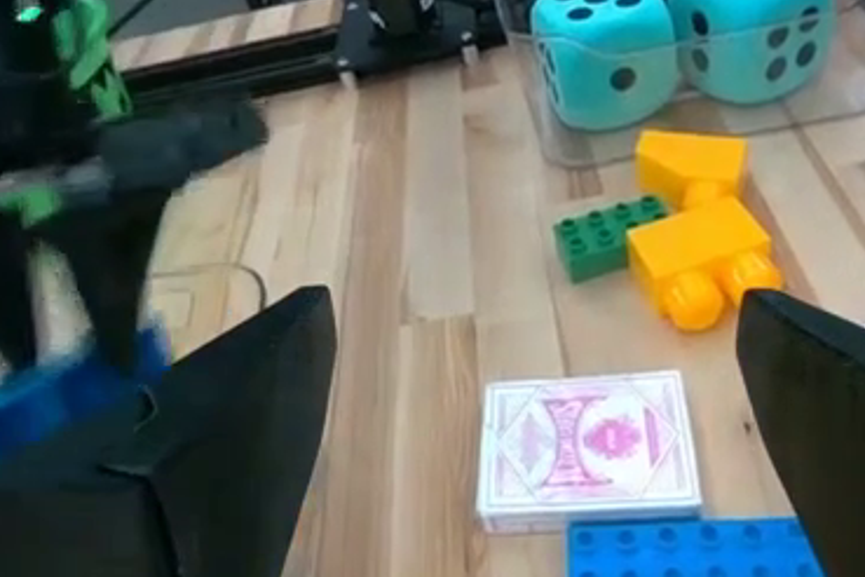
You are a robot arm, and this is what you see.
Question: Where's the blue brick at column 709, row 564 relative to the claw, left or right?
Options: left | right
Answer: right

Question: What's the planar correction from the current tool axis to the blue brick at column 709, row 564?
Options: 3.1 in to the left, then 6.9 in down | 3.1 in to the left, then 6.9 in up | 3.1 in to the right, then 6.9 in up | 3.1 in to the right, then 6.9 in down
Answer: 3.1 in to the right, then 6.9 in down

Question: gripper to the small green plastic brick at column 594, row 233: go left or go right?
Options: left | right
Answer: right

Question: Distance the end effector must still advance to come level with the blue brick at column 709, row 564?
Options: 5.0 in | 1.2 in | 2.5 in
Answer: 5.0 in

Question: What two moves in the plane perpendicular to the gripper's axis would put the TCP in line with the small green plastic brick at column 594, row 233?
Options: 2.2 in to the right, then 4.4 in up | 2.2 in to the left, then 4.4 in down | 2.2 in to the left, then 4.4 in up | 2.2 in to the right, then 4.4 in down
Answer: 2.2 in to the right, then 4.4 in down

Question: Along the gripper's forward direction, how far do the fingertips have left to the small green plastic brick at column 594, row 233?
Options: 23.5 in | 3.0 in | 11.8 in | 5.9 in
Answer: 11.8 in

